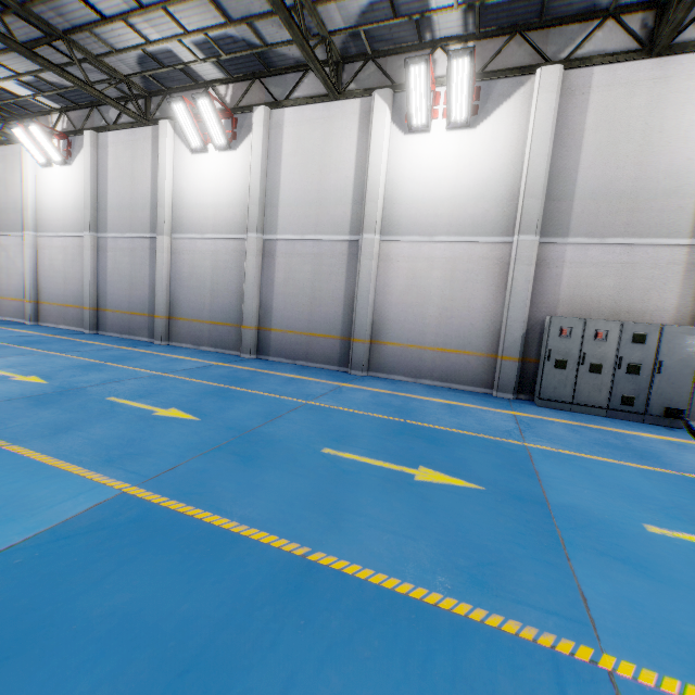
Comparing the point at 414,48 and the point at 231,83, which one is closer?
the point at 414,48

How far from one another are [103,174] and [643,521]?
18548mm

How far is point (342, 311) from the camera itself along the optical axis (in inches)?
421

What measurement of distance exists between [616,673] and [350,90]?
1239cm

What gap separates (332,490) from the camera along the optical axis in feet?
12.4

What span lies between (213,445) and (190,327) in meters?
9.38

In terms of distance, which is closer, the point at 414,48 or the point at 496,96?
the point at 496,96

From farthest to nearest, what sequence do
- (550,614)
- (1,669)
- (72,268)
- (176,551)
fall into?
1. (72,268)
2. (176,551)
3. (550,614)
4. (1,669)

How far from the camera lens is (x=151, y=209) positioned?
13094mm

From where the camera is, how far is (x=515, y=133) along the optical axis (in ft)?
28.6

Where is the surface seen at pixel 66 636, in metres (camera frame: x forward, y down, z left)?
(1.96, 1.63, 1.58)

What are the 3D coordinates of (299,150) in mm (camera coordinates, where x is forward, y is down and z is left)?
(10797, -6124, 1501)

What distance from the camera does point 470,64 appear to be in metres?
8.08

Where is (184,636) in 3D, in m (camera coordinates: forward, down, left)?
(2.02, 1.68, 0.95)

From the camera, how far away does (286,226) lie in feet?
36.6

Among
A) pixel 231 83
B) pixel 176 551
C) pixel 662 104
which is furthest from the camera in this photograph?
pixel 231 83

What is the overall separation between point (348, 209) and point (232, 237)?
4236mm

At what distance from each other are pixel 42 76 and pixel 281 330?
1255 cm

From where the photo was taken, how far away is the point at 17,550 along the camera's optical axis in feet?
8.39

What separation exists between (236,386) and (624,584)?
7.06 metres

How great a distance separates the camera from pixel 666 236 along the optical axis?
782 cm

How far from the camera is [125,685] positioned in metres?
1.74

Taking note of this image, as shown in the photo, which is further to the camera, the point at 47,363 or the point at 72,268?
the point at 72,268
